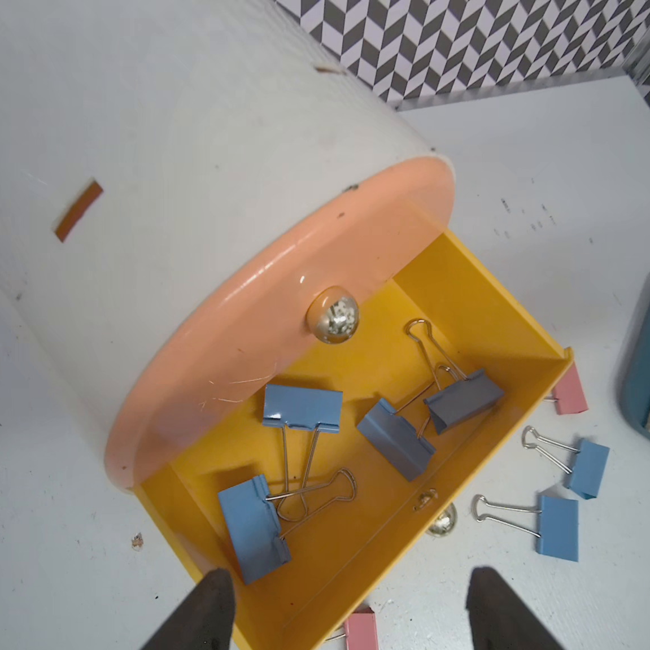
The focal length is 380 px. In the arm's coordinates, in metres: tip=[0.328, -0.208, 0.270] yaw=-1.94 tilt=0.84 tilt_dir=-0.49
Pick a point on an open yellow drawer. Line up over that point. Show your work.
Open yellow drawer: pixel (491, 328)
Going straight down, the gripper lands at: (298, 540)
Gap right in the picture: about 0.120 m
Gap up in the picture: about 0.124 m
Picture right, in the arm's axes = (cos(yaw), sin(yaw)) = (cos(-1.94), sin(-1.94)) = (-0.361, -0.933)
Picture up, in the arm's axes = (-sin(yaw), cos(yaw)) = (0.933, -0.361)
Move = gap right * picture right + gap up * picture up = 0.120 * (-0.361, -0.933) + 0.124 * (0.933, -0.361) = (0.072, -0.157) m
Goal = tip + move = (0.328, -0.208) + (0.072, -0.157) = (0.400, -0.365) m
Distance to move = sqrt(0.072^2 + (-0.157)^2) = 0.173 m
Lined up to begin with (within 0.02 m)? 0.173 >= 0.02, so no
